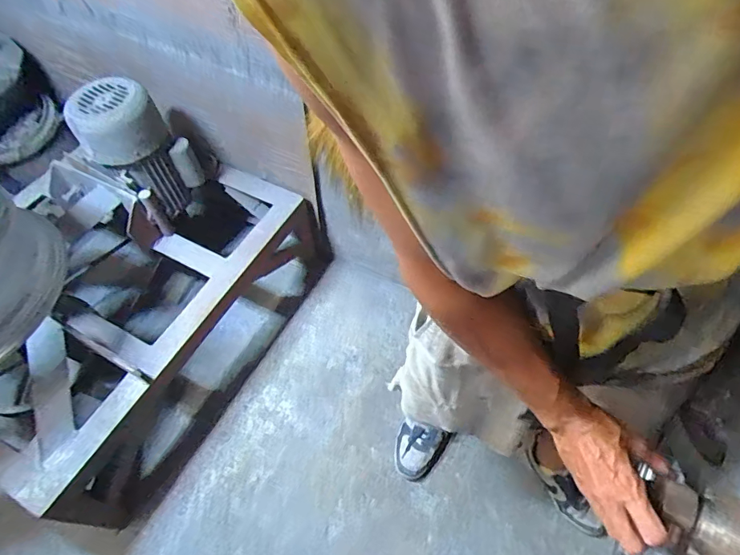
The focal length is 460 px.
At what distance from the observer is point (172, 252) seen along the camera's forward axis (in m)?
1.17

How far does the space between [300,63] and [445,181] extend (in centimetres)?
10.1

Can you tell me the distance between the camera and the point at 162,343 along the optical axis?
1022 mm

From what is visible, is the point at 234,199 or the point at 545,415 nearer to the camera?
the point at 545,415

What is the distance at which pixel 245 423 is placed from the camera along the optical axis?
1240 millimetres

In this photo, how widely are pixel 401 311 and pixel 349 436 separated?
0.41 meters

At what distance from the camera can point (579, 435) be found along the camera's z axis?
48.7cm

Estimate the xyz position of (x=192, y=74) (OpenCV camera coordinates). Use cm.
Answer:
(-42.0, -48.1, 107.6)

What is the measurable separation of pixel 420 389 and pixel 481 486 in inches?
22.85

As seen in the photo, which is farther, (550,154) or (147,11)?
(147,11)

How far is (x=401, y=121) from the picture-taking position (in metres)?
0.23

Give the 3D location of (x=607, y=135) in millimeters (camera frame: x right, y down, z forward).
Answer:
(112, -67, 215)

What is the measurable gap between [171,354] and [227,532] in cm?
46.2

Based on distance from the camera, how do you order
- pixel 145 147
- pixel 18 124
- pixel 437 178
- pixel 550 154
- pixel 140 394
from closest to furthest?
pixel 550 154 < pixel 437 178 < pixel 140 394 < pixel 145 147 < pixel 18 124

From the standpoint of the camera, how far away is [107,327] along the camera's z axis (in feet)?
3.61

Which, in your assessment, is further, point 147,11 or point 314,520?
point 314,520

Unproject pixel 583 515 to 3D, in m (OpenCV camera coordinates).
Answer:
(0.497, 0.553, 1.058)

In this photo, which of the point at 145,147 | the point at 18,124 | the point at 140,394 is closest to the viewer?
the point at 140,394

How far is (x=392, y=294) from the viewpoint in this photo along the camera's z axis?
1.46m

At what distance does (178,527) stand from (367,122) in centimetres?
119.5

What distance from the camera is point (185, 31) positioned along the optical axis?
1.01m

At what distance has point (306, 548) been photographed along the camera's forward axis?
1.09 meters

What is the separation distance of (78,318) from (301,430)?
24.06 inches
